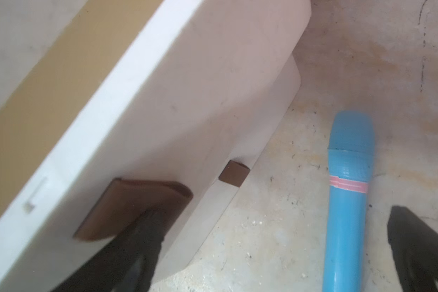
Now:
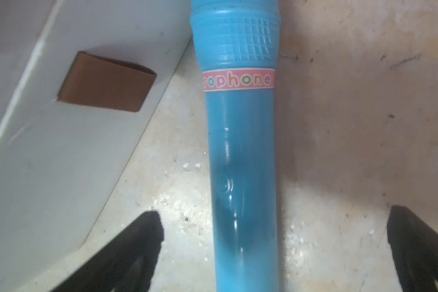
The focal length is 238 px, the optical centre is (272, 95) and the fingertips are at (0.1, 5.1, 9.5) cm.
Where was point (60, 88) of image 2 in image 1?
[220, 174]
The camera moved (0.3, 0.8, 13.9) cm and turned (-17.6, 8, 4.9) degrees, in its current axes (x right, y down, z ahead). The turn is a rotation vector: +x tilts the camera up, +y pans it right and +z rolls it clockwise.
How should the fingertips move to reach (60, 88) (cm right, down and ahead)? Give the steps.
Same point in image 1: (220, 174)
Lens distortion: small
Without the rotation = (220, 174) rotated by (17.6, -8, -4.9) degrees = (191, 105)
Disparity in x = 191 - 60 = 131 px
Pixels from centre = 191 - 272 = -81 px
Depth = (focal length * move right - pixels from centre * move ahead) / disparity = (238 * 0.3 - (-81) * 13.9) / 131 = (71.4 - (-1125.9)) / 131 = 1197.3 / 131 = 9.1 cm
Right of the camera = (x - centre x) * depth / focal length = (60 - 272) * 9.1 / 238 = -8.1 cm
Down from the camera = (y - centre y) * depth / focal length = (88 - 95) * 9.1 / 238 = -0.3 cm
Offset = (right, down, depth) - fingertips = (-8.1, -0.3, 9.1) - (0.1, 5.1, 9.5) = (-8.2, -5.4, -0.4) cm
Between the fingers? no
